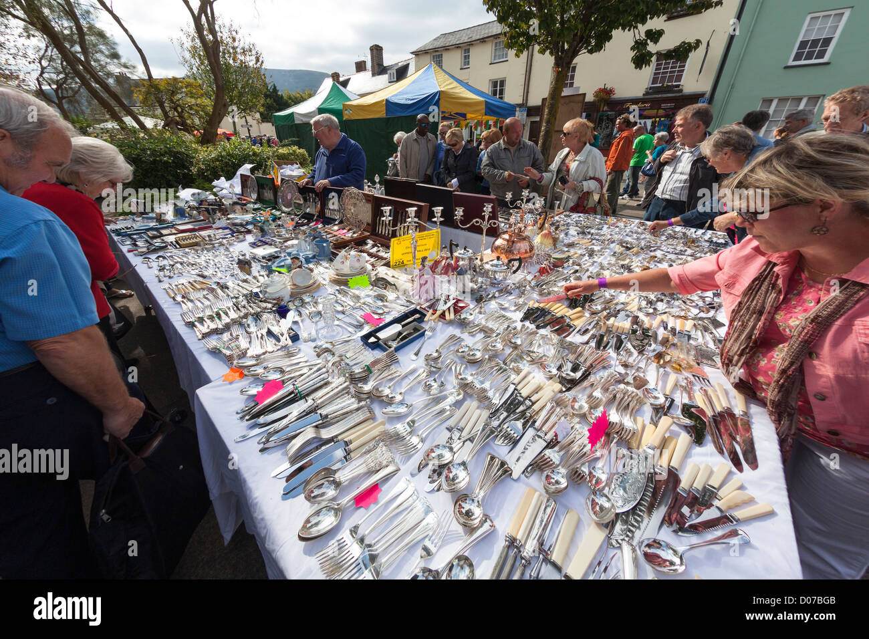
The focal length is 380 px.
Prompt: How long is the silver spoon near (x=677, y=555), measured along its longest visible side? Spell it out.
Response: seventeen centimetres

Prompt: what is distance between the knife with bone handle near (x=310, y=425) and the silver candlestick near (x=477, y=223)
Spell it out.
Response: one hundred twenty-two centimetres

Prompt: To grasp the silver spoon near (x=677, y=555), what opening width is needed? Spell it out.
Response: four centimetres

